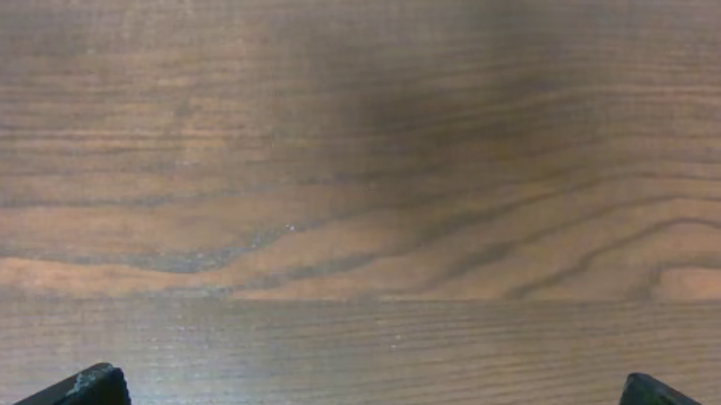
[request] Would the spot at pixel (595, 10) be farther from the viewpoint than the spot at pixel (93, 185)? Return a boolean.
[reply] true
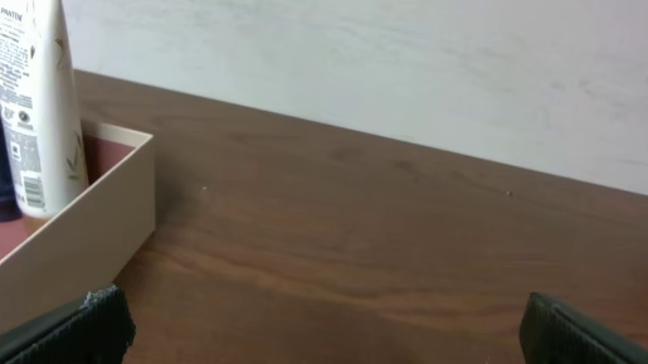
[request] Would the spot at pixel (20, 217) be farther from the viewpoint than the spot at pixel (359, 190)? Return a boolean.
[reply] false
